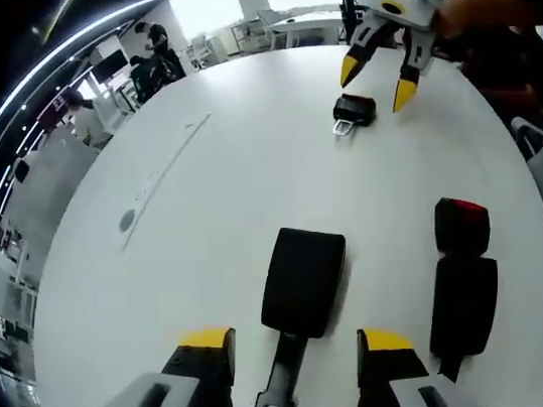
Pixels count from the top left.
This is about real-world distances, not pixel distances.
how far point (289, 68) from point (249, 266)
Tell me briefly. -> 50.2 centimeters or so.
how far point (182, 199) from point (315, 150)
Tell me briefly. -> 18.0 centimeters or so.
how far point (303, 101) from point (245, 320)
Tell me briefly. -> 33.3 centimeters or so.
What distance is point (303, 101) from the camera at? Answer in a sentence. -> Its depth is about 33.3 centimeters.
Tell me how far into the scene point (245, 320) sits, measured from the camera. Answer in a sentence. -> I'd estimate 15.6 centimeters.
From where the camera sits, does point (249, 266) lie nearer than point (182, 199)? -> Yes.
From the camera, how far is point (289, 68)? Answer in a sentence. -> Its depth is about 47.1 centimeters.
Given 10 centimeters, is point (366, 234) nearer the camera than that? -> No.
